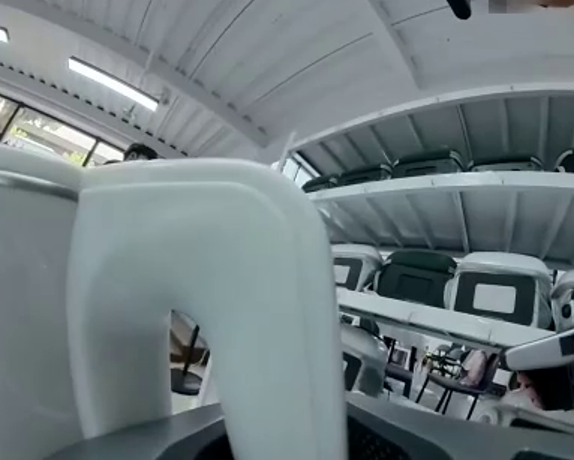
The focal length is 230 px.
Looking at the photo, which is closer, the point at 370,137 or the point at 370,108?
the point at 370,137

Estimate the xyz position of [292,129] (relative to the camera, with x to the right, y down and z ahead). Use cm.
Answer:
(6.6, -120.3, 267.7)

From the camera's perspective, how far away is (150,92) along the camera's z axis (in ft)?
8.444

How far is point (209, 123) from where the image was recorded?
3.018 meters

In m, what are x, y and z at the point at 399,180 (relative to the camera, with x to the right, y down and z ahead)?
(0.394, -0.187, 0.763)

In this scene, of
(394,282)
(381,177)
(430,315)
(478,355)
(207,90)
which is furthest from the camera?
(207,90)

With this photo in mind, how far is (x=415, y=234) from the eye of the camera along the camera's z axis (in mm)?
1046

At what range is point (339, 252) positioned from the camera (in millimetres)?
1009

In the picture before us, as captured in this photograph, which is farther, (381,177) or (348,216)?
(348,216)

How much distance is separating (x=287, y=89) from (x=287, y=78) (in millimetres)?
129

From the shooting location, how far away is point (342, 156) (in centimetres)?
138.0

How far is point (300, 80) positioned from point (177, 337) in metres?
2.977

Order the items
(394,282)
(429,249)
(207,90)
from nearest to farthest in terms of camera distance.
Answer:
1. (394,282)
2. (429,249)
3. (207,90)

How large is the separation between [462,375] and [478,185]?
190.5 cm

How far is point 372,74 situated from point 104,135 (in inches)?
155.85

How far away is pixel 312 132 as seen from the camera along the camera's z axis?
2.549m

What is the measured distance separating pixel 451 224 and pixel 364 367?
70.1cm

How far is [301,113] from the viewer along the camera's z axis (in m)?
2.414

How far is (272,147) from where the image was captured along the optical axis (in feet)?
9.380

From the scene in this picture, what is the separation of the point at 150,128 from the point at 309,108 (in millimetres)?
2718

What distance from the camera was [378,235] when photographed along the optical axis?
1.244 m

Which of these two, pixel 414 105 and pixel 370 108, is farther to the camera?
pixel 370 108

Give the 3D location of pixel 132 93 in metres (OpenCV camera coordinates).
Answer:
(-1.647, -1.548, 2.105)
